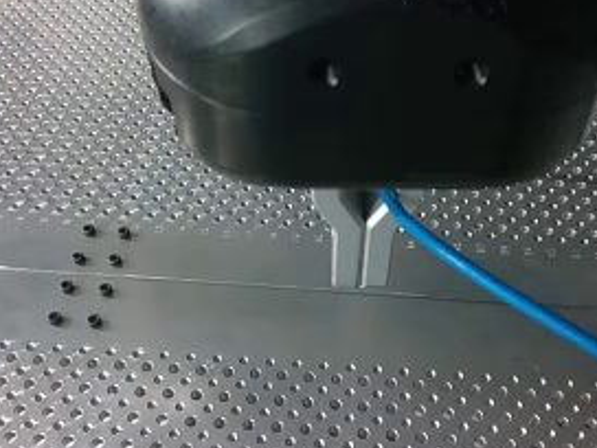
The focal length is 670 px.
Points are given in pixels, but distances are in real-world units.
What's the length of the vector from point (51, 121) to point (279, 275)?
Answer: ~30 cm.
How far back is point (51, 121) relative to point (325, 372), as seen by the camera?
Answer: ~19 cm.
Can you measure point (396, 326) to point (181, 321)?
Answer: ~17 cm.
Does the gap between the lens and point (159, 332) exceed 100 cm? (yes/no)
Answer: No.
